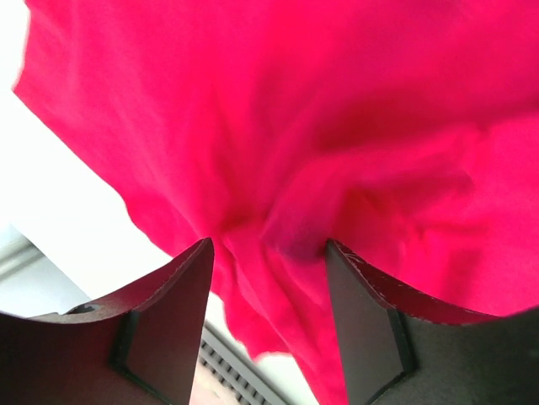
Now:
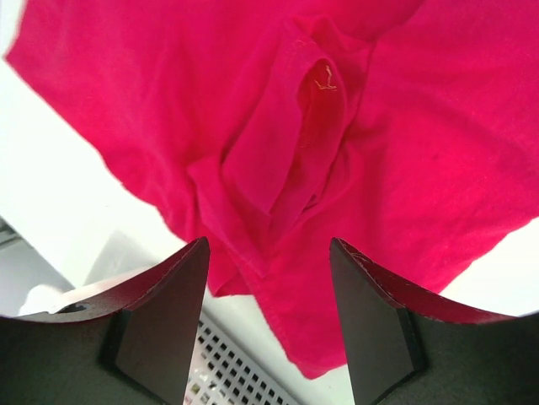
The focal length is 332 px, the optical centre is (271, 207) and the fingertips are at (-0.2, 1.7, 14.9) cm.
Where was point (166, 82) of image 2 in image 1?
[196, 137]
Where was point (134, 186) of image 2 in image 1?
[162, 241]
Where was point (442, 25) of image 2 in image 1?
out of view
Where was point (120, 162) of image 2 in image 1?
[146, 212]
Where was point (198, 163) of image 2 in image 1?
[235, 231]
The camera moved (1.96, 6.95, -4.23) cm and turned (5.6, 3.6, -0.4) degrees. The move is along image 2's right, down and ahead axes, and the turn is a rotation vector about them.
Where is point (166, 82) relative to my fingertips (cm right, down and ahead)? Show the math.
In image 1: (196, 137)
Lens distortion: small
With the camera's turn undone = (196, 137) rotated by (-5.6, -3.6, 0.4) degrees = (175, 169)
Parallax in y = 169 − 82 = 87 px
Pixels from centre = 169 − 207 = -38 px
Depth = (focal length × move down − pixels from centre × move ahead) / parallax = (332 × 6.95 − (-38) × (-4.23)) / 87 = (2307.4 − 160.74) / 87 = 2146.66 / 87 = 24.7 cm
Right of the camera = (x − centre x) × depth / focal length = (166 − 271) × 24.7 / 332 = -7.8 cm
Down from the camera = (y − centre y) × depth / focal length = (82 − 207) × 24.7 / 332 = -9.3 cm
Offset = (right, down, depth) − fingertips = (-7.8, -9.3, 24.7) − (-0.2, 1.7, 14.9) = (-7.6, -11.0, 9.8) cm
Between the fingers? no
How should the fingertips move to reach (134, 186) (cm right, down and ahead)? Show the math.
In image 1: (162, 241)
Lens distortion: small
With the camera's turn undone = (162, 241) rotated by (-5.6, -3.6, 0.4) degrees = (136, 275)
Parallax in y = 275 − 186 = 89 px
Pixels from centre = 275 − 207 = 68 px
Depth = (focal length × move down − pixels from centre × move ahead) / parallax = (332 × 6.95 − 68 × (-4.23)) / 89 = (2307.4 − (-287.64)) / 89 = 2595.04 / 89 = 29.2 cm
Right of the camera = (x − centre x) × depth / focal length = (134 − 271) × 29.2 / 332 = -12.0 cm
Down from the camera = (y − centre y) × depth / focal length = (186 − 207) × 29.2 / 332 = -1.8 cm
Offset = (right, down, depth) − fingertips = (-12.0, -1.8, 29.2) − (-0.2, 1.7, 14.9) = (-11.8, -3.5, 14.3) cm
Between the fingers? no
